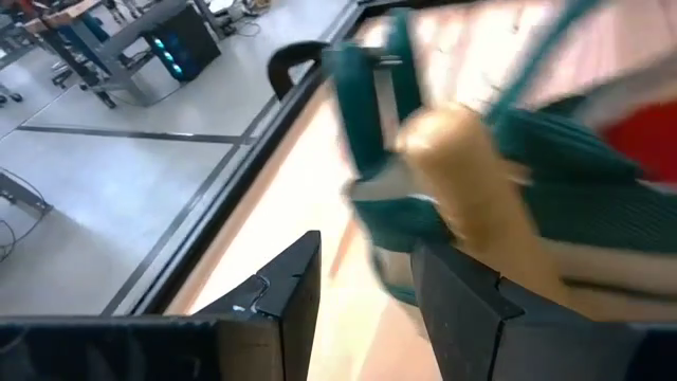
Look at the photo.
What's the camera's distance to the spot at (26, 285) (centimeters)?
191.7cm
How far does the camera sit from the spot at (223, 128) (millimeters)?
2359mm
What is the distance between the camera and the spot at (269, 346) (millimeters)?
47mm
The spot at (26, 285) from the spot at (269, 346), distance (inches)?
103.1in
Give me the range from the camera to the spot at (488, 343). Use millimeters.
62mm
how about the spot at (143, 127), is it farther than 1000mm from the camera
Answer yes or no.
yes
